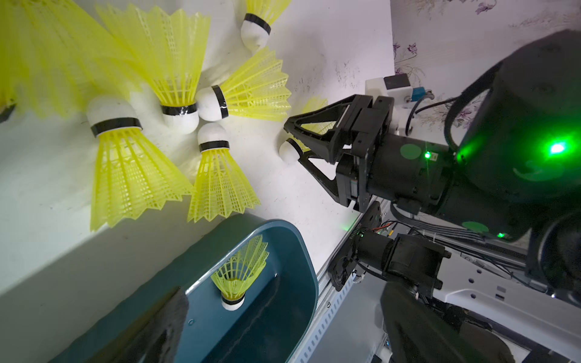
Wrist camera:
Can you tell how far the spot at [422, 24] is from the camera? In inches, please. About 16.8 inches from the camera.
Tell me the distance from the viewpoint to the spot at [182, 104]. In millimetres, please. It's roughly 153 millimetres from the lens.
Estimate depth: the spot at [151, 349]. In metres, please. Roughly 0.073 metres.
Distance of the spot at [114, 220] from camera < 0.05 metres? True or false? False
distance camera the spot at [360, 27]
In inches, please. The spot at [360, 27] sits about 13.2 inches away.
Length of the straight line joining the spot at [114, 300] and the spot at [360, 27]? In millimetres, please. It's about 452 millimetres.
